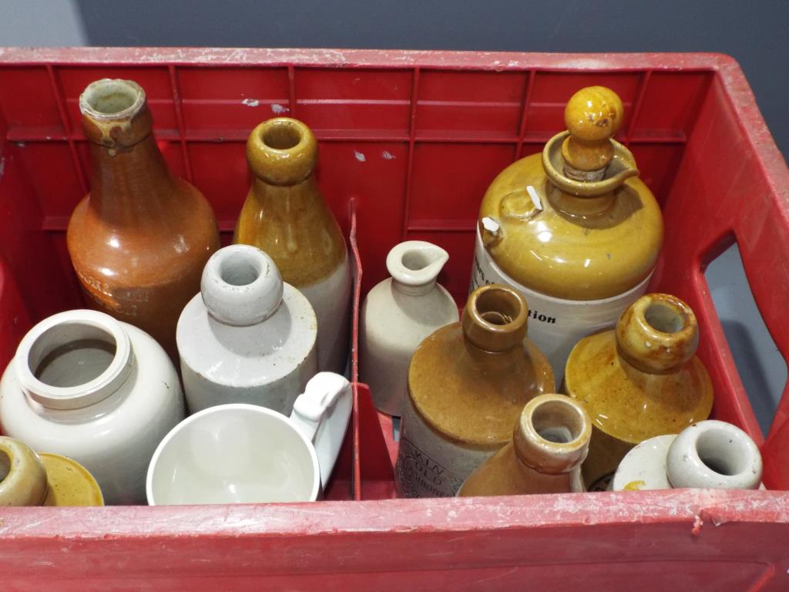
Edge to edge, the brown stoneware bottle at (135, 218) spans nine centimetres.
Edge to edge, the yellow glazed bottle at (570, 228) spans twelve centimetres.
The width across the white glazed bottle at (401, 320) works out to seven centimetres.
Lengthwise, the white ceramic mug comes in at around thirteen centimetres.
